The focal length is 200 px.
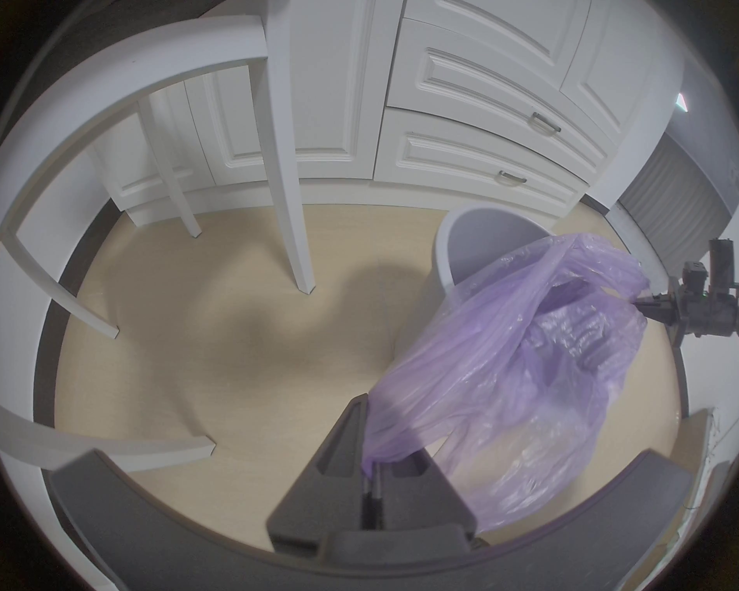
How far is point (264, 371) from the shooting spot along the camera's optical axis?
29.7cm

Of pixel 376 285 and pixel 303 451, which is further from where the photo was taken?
pixel 376 285

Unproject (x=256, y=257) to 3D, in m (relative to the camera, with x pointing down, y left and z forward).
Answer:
(-0.085, 0.251, 0.406)

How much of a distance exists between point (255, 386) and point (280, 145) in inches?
13.08

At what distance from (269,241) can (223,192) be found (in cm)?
21.0

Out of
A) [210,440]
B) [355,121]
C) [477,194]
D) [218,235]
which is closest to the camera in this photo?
[210,440]

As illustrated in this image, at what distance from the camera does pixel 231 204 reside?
0.462 meters

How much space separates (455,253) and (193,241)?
600 millimetres

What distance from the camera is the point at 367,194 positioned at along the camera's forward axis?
1.659ft

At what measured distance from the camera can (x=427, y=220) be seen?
540mm

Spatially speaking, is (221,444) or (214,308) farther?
(214,308)

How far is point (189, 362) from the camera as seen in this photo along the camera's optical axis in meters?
0.277

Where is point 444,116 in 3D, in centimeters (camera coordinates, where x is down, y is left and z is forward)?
(-37.8, -15.8, 32.2)

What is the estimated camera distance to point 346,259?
1.417 feet

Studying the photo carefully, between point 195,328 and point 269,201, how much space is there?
36.9 cm

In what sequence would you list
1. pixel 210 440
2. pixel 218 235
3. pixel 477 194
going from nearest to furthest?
1. pixel 210 440
2. pixel 218 235
3. pixel 477 194

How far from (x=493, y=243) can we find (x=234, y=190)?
58.4cm

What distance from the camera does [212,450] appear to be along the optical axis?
21.0cm

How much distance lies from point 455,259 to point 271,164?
0.236 meters

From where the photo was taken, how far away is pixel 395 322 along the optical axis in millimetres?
373

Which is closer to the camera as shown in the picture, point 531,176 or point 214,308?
point 214,308

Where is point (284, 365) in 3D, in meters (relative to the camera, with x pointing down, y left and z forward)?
(0.115, 0.140, 0.307)

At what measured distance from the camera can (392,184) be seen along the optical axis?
48.5 cm
